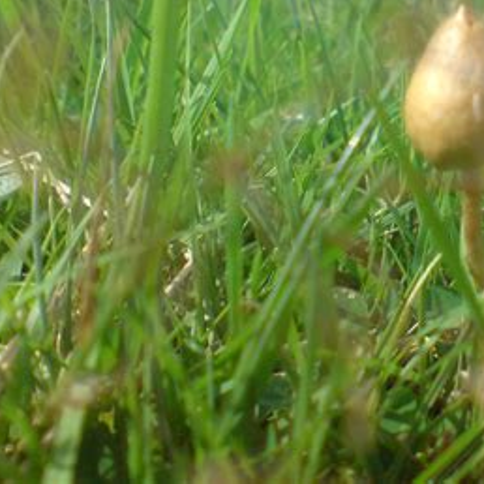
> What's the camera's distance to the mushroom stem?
12.5cm
